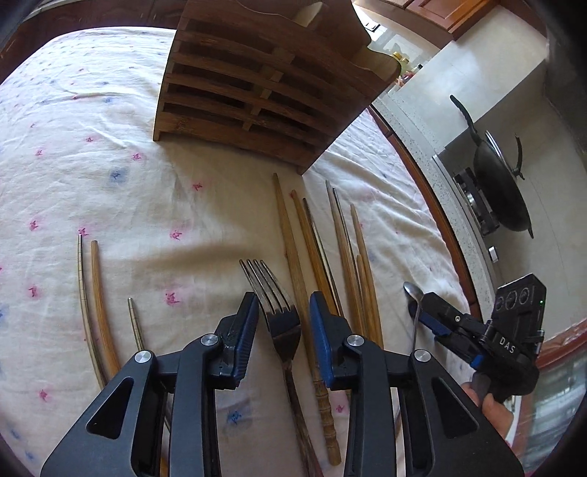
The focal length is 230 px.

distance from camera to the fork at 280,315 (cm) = 12.4
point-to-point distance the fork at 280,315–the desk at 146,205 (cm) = 10.2
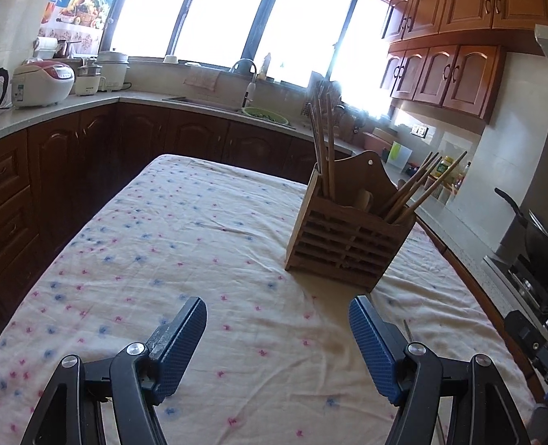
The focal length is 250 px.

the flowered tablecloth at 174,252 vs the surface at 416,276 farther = surface at 416,276
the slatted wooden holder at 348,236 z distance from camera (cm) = 31.2
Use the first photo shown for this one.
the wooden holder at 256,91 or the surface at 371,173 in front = wooden holder at 256,91
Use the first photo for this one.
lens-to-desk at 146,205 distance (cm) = 11.6
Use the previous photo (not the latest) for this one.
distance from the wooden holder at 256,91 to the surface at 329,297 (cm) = 15.0
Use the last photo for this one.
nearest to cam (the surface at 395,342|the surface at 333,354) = surface at 395,342
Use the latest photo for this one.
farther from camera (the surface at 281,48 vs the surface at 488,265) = surface at 281,48
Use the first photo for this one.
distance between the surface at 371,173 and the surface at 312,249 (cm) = 18.8
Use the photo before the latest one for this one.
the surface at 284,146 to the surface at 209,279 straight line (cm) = 12.2
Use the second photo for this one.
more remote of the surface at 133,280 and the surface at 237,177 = surface at 237,177
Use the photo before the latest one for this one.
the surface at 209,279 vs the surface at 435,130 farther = surface at 435,130
